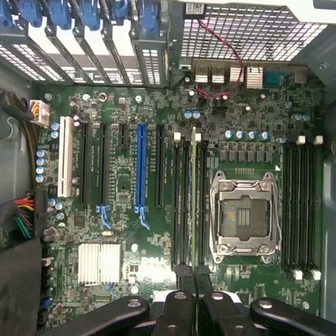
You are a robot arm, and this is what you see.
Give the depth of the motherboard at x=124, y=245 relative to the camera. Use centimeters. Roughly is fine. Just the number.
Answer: 31
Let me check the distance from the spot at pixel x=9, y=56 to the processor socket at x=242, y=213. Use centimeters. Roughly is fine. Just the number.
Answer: 27
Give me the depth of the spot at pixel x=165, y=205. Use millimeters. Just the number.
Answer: 309
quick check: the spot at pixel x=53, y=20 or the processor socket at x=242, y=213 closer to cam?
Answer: spot at pixel x=53, y=20
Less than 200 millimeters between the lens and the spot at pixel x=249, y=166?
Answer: no
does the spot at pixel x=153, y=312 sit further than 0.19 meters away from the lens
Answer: no
